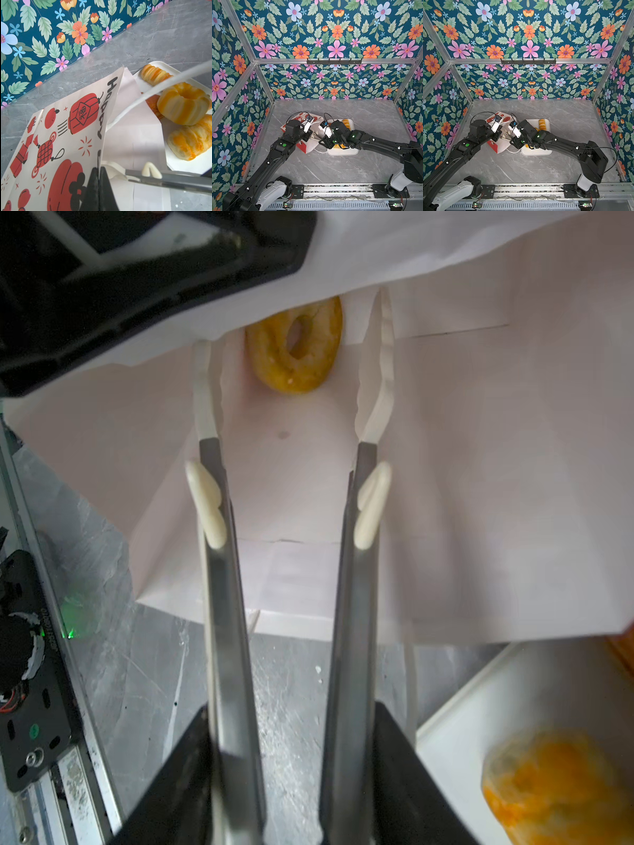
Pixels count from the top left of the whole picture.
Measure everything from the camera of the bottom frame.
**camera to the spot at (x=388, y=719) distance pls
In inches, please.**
3.4 in

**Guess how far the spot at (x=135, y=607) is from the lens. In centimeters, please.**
31.3 cm

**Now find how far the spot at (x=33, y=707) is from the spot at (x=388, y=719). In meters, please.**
0.354 m

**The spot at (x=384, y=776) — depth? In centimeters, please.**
7.5 cm

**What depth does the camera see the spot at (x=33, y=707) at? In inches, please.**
11.7 in

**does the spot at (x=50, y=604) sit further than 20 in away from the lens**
no

